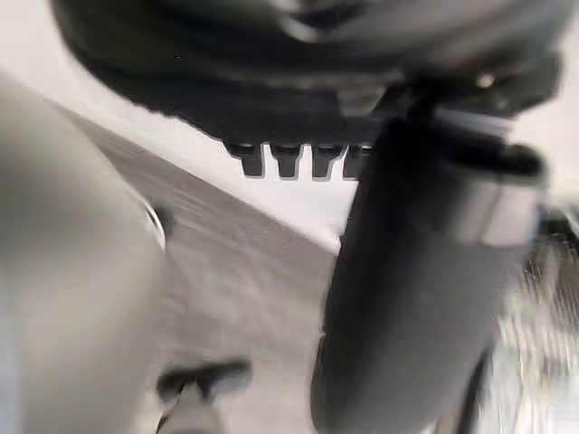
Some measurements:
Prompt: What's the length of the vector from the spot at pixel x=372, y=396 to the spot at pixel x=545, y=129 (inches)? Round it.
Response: 8 inches

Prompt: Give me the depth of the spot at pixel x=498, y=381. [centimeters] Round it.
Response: 27 centimeters

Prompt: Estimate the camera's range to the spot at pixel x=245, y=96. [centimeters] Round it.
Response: 5 centimeters

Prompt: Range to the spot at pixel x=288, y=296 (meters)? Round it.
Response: 0.64 meters

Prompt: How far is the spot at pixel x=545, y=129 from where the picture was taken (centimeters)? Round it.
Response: 17 centimeters

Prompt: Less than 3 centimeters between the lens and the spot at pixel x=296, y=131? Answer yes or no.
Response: no

